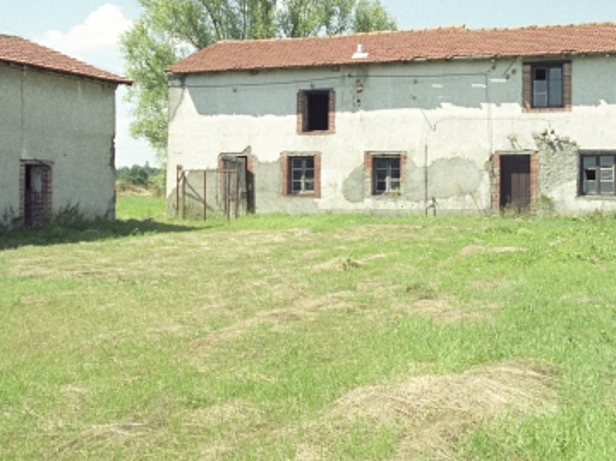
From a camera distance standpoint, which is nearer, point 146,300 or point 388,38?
point 146,300

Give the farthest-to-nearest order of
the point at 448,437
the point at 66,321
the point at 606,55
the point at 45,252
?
the point at 606,55 > the point at 45,252 > the point at 66,321 > the point at 448,437

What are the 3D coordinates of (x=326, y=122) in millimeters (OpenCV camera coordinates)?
(644, -3749, 27994)

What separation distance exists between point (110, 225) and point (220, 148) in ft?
22.7

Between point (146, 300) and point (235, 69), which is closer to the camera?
point (146, 300)

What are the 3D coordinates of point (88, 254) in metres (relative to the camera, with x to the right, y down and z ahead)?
(-4.31, 0.46, 15.88)

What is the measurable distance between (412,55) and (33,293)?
1810 centimetres

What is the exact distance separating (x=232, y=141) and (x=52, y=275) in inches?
641

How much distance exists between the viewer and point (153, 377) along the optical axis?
22.3ft

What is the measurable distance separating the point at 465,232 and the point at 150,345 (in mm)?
13424

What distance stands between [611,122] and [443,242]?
9.89 meters

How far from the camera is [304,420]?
5.75 meters

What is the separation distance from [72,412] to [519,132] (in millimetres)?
21550

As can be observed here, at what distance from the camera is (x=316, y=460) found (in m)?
5.04

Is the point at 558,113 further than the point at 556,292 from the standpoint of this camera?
Yes

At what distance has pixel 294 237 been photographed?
1972 centimetres

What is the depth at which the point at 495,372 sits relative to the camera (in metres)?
6.65

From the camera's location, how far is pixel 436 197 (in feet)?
85.9

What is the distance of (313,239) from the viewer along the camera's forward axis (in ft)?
62.9

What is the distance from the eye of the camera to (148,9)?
40.7 meters

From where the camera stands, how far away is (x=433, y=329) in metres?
8.39

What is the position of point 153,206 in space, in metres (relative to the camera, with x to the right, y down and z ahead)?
(-6.53, -1.03, 34.20)

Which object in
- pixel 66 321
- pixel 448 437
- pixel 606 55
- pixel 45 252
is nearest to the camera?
pixel 448 437
